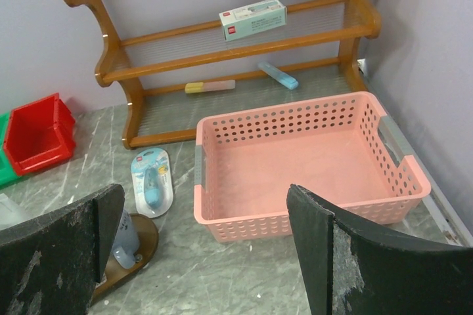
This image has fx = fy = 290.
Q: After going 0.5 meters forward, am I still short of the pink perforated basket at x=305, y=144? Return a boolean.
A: False
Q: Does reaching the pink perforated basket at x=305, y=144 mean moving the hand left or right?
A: Right
